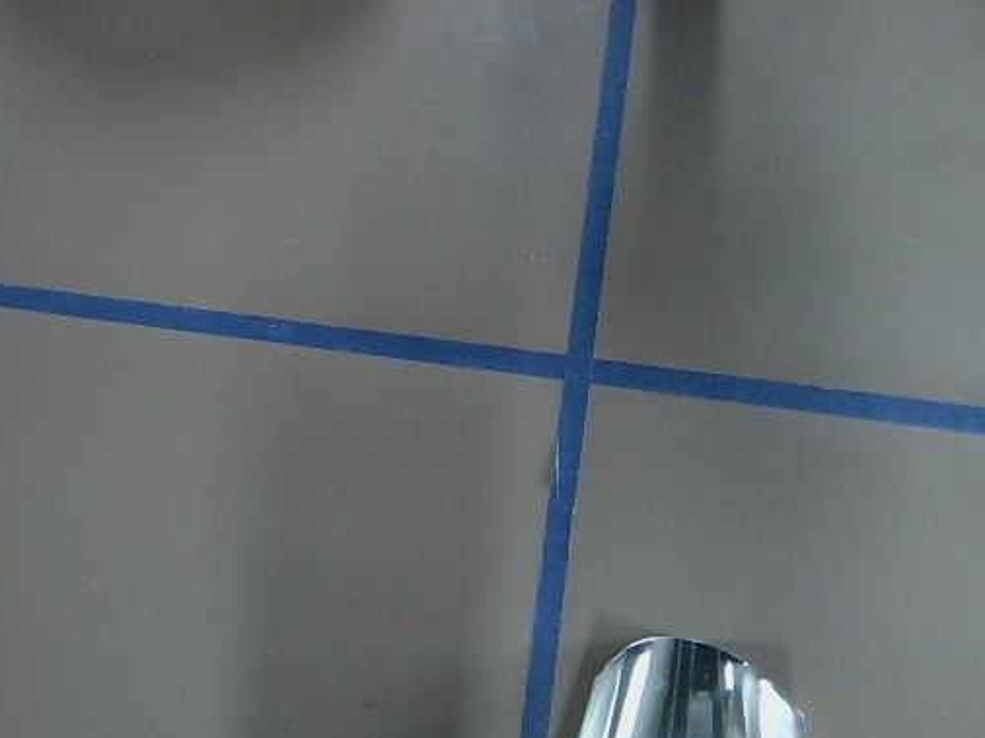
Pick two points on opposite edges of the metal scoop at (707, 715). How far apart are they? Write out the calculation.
Actual size ≈ 7.6 cm
Edges: (584, 715), (804, 715)
Size in the image = 804 − 584 = 220 px
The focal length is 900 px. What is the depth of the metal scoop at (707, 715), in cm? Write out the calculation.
Depth = focal length × actual size ÷ size in the image = 900 × 7.6 ÷ 220 = 31.1 cm
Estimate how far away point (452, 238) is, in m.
0.363
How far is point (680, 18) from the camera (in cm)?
36.2
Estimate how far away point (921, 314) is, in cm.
33.7
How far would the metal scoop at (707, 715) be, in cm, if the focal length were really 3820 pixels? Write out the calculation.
Depth = focal length × actual size ÷ size in the image = 3820 × 7.6 ÷ 220 = 132.0 cm
